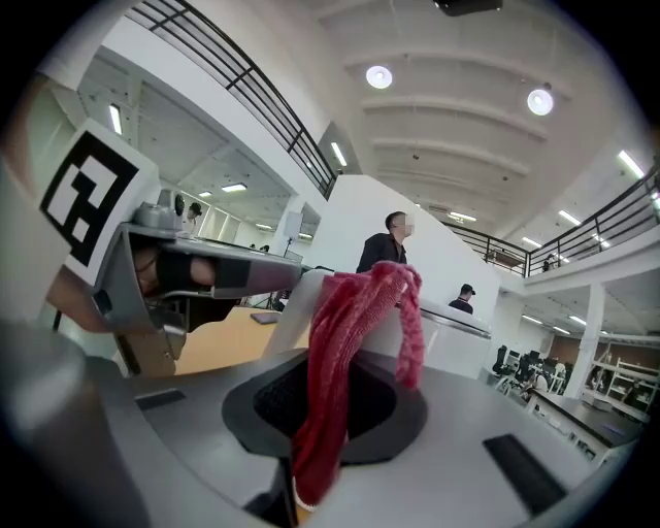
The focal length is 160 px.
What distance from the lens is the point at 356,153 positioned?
194.21 inches

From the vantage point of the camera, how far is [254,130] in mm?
2145

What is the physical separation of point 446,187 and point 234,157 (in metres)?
8.282

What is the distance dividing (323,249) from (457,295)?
3349 millimetres

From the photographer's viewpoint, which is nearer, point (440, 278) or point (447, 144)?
point (440, 278)

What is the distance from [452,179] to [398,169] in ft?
8.167

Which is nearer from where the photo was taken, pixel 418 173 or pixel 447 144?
pixel 447 144

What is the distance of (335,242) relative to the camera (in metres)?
3.976

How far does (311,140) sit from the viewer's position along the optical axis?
329.1 cm

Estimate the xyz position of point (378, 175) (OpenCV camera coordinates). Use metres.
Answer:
(2.608, -4.688, 7.175)

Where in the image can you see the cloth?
(344, 371)

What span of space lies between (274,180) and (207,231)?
5.848 metres

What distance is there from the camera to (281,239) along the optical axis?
352.1 cm

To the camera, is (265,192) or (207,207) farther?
(207,207)

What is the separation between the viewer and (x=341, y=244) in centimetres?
388.6

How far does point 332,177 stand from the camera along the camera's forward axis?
460.4 cm

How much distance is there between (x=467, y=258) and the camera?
2.745 meters

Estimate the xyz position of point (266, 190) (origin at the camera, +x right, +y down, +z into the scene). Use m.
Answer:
(-1.808, -2.257, 4.161)
